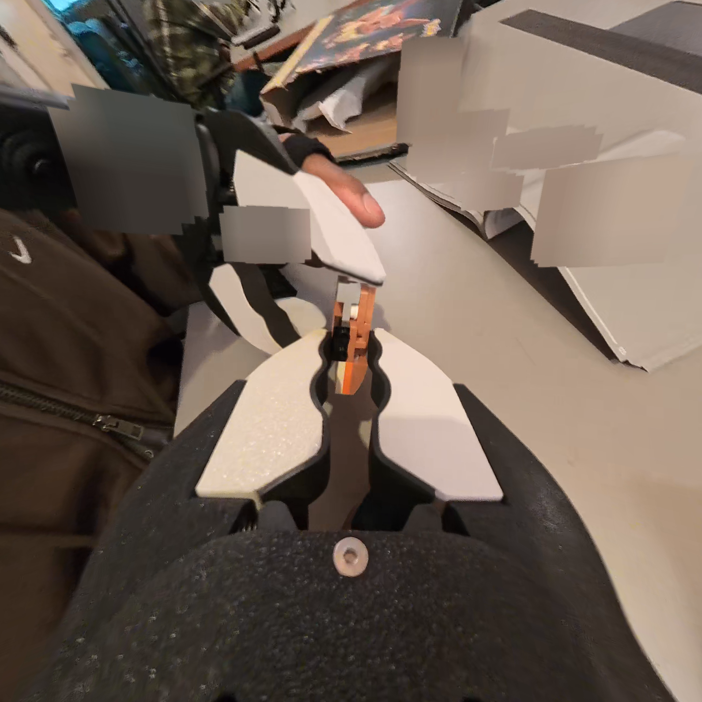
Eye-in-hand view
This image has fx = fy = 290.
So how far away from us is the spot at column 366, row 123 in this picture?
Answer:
43.9 centimetres from the camera.
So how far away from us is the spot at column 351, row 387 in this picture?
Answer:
13.2 centimetres from the camera.
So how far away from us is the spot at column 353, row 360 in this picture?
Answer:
12.9 centimetres from the camera.
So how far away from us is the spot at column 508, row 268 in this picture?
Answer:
24.8 centimetres from the camera.
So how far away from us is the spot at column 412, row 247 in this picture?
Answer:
29.1 centimetres from the camera.
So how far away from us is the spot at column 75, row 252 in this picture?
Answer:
25.2 centimetres from the camera.
